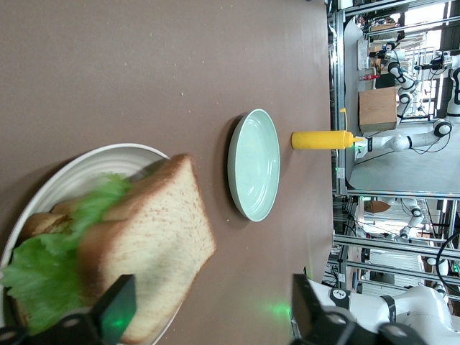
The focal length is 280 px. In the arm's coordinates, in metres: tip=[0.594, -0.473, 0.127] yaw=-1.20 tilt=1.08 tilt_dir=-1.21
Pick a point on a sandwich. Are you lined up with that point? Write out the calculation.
Sandwich: at (136, 245)
Spot straight below the gripper: (138, 261)
Gap right in the image ≈ 0.000 m
Gap up in the image ≈ 0.012 m
Image right, in the arm's axes = (cos(yaw), sin(yaw)) = (cos(-1.20), sin(-1.20)) = (0.362, -0.932)
Image up, in the arm's axes = (-sin(yaw), cos(yaw)) = (0.932, 0.362)
Move = gap right × image right + gap up × image up = 0.000 × (0.362, -0.932) + 0.012 × (0.932, 0.362) = (0.011, 0.004) m
Target = tip + move = (0.594, -0.473) + (0.011, 0.004) = (0.605, -0.469) m
Length of the move = √(0.011² + 0.004²) = 0.012 m
Lined up (within 0.02 m)? 0.012 < 0.02, so yes
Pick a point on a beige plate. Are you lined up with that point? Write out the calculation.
Beige plate: at (78, 162)
Spot straight below the gripper: (138, 261)
Gap right in the image ≈ -0.004 m
Gap up in the image ≈ 0.069 m
Image right, in the arm's axes = (cos(yaw), sin(yaw)) = (cos(-1.20), sin(-1.20)) = (0.362, -0.932)
Image up, in the arm's axes = (-sin(yaw), cos(yaw)) = (0.932, 0.362)
Move = gap right × image right + gap up × image up = -0.004 × (0.362, -0.932) + 0.069 × (0.932, 0.362) = (0.063, 0.029) m
Target = tip + move = (0.594, -0.473) + (0.063, 0.029) = (0.657, -0.444) m
Length of the move = √(0.063² + 0.029²) = 0.069 m
Lined up (within 0.02 m)? 0.069 ≥ 0.02, so no
